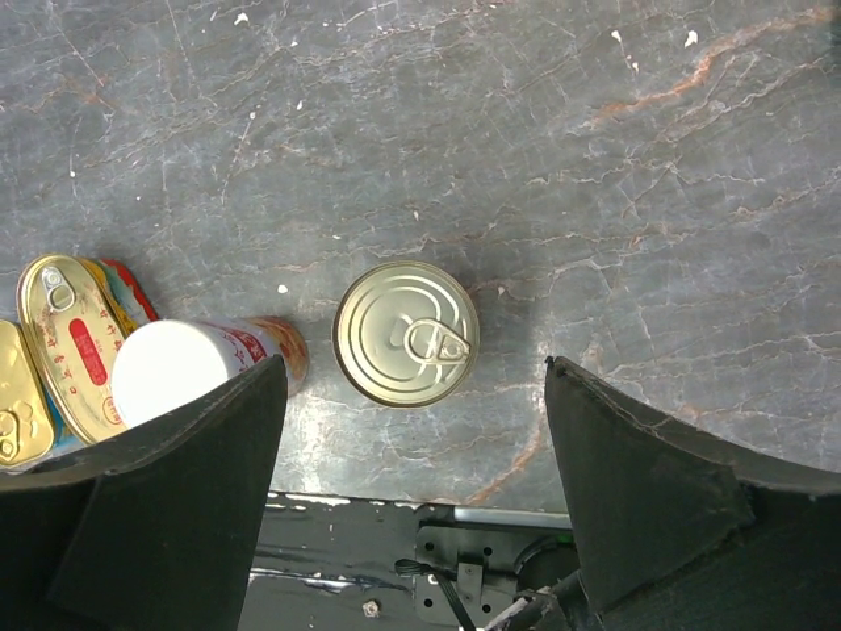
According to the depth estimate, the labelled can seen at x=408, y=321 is ten inches from the camera.
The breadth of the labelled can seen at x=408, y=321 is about three inches.
